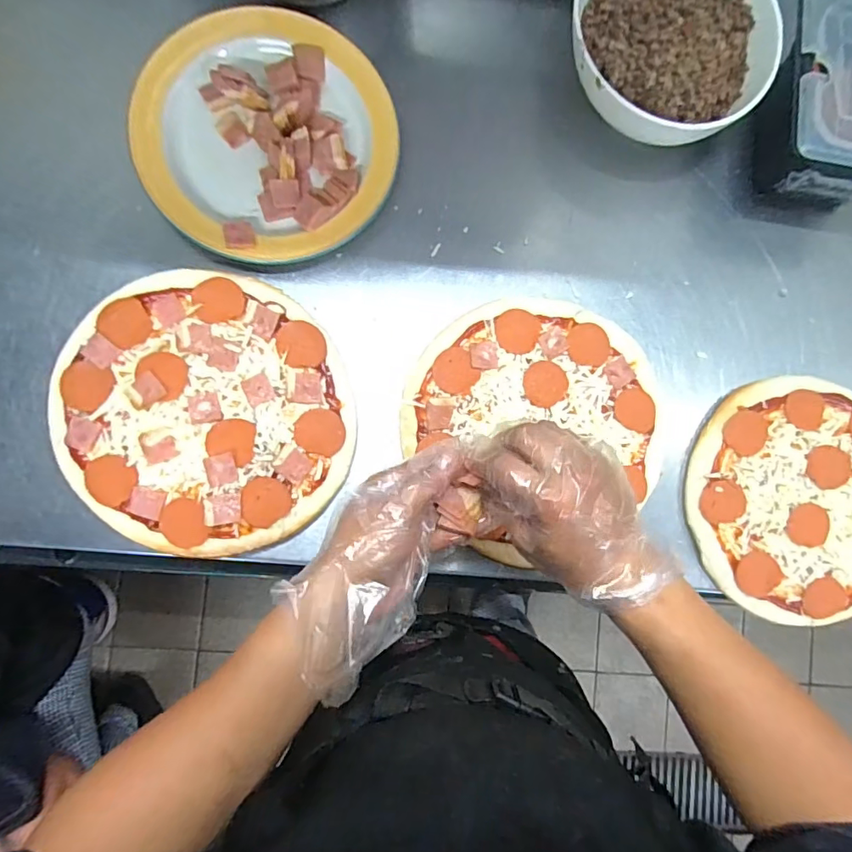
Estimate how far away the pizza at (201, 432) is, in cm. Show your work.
Endpoints: (47, 417), (357, 417)
Physical span ~ 28.6 cm
Apparent span = 357 - 47 = 310 px
Focal length ~ 510 px
Depth = focal length * physical span / apparent span = 510 * 28.6 / 310 = 47.1 cm
